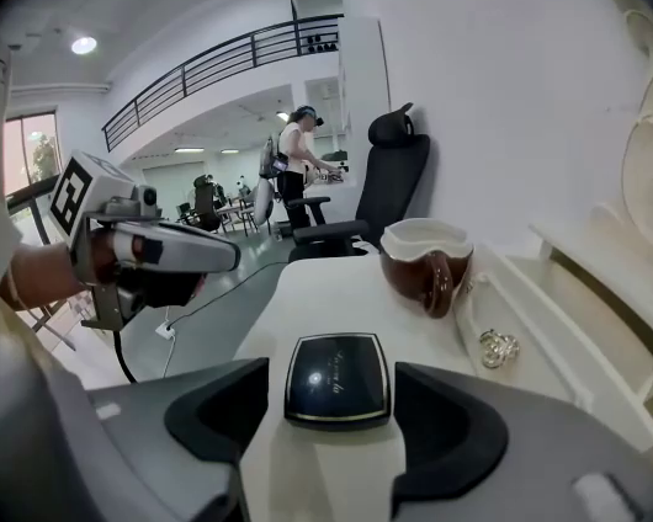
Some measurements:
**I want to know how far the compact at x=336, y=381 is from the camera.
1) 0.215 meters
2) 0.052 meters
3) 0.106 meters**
3)

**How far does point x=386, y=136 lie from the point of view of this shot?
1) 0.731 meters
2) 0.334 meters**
1)

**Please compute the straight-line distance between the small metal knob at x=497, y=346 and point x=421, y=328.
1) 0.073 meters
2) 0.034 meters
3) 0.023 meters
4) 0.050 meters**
1)

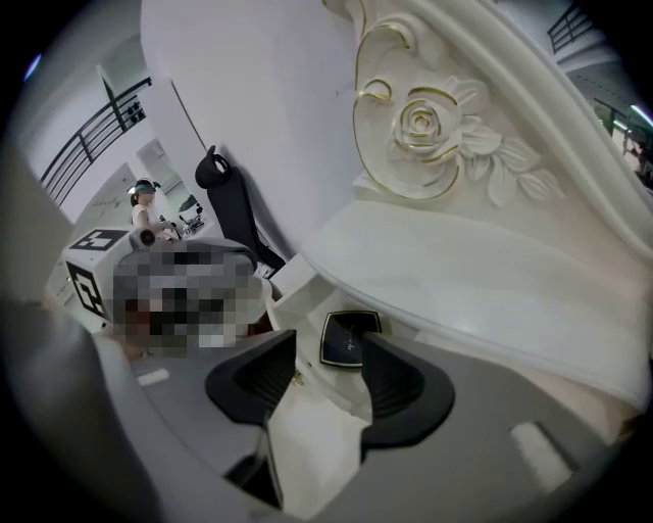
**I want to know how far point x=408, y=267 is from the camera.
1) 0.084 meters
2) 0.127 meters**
2)

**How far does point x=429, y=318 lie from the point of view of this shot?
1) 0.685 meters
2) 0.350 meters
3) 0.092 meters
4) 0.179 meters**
3)

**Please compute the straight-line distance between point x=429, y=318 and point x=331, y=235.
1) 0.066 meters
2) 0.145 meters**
2)

